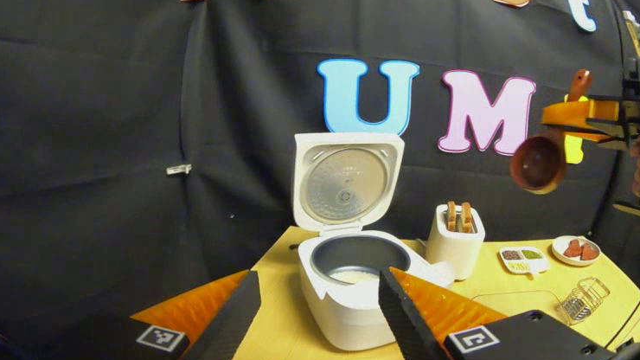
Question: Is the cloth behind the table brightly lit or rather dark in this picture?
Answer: Rather dark

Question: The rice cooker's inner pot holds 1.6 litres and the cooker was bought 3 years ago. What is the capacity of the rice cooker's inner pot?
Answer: 1.6 litres

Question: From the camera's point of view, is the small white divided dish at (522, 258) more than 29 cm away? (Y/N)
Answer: Y

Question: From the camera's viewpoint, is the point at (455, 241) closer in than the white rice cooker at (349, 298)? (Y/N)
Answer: N

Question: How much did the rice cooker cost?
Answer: The photo doesn't show a price, so I can't tell what it cost.

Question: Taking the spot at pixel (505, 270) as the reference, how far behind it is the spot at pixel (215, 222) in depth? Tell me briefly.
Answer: 39.5 cm behind.

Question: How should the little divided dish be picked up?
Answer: Keep it level so nothing spills

